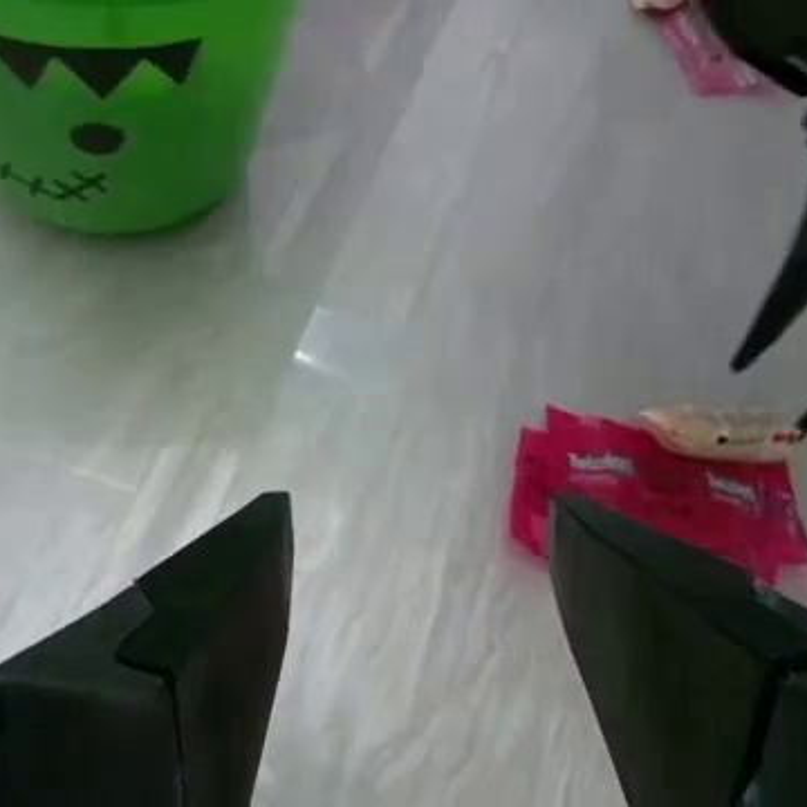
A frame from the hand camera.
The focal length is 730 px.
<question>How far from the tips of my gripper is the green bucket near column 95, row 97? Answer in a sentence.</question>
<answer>That's about 162 mm.</answer>
